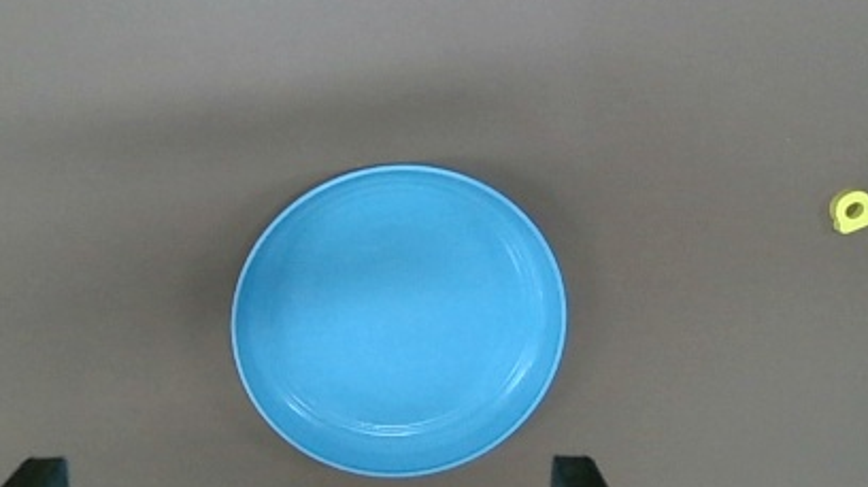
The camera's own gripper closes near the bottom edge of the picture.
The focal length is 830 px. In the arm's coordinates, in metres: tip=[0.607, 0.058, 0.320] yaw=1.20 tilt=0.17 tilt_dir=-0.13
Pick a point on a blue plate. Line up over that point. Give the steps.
Blue plate: at (403, 294)
Going straight down, the gripper lands at: (322, 130)
Error right in the picture ≈ 0.046 m
Error up in the picture ≈ -0.102 m
Picture right, in the arm's axes = (cos(yaw), sin(yaw)) = (cos(1.20), sin(1.20)) = (0.362, 0.932)
Picture up, in the arm's axes = (-sin(yaw), cos(yaw)) = (-0.932, 0.362)
Move = error right × picture right + error up × picture up = 0.046 × (0.362, 0.932) + (-0.102) × (-0.932, 0.362) = (0.112, 0.006) m
Goal = tip + move = (0.607, 0.058) + (0.112, 0.006) = (0.719, 0.064) m
Distance to move = √(0.112² + 0.006²) = 0.112 m
Lined up before the move (within 0.02 m)? 0.112 ≥ 0.02, so no
